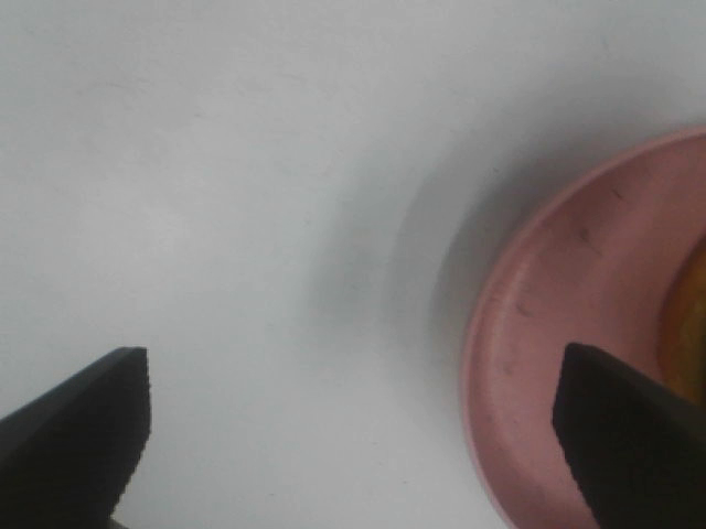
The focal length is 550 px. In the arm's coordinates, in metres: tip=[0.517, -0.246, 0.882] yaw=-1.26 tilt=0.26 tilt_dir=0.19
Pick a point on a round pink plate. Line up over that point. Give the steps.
Round pink plate: at (552, 332)
Where the gripper would land: (339, 295)
Error right in the image: about 0.087 m
Error up in the image: about -0.015 m
Image right, in the arm's axes = (cos(yaw), sin(yaw)) = (cos(-1.26), sin(-1.26)) = (0.306, -0.952)
Image up, in the arm's axes = (-sin(yaw), cos(yaw)) = (0.952, 0.306)
Move = error right * image right + error up * image up = 0.087 * (0.306, -0.952) + (-0.015) * (0.952, 0.306) = (0.012, -0.087) m
Goal = tip + move = (0.517, -0.246) + (0.012, -0.087) = (0.529, -0.333) m
Length of the move = sqrt(0.012^2 + (-0.087)^2) = 0.088 m
Lined up before the move (within 0.02 m)? 0.088 >= 0.02, so no
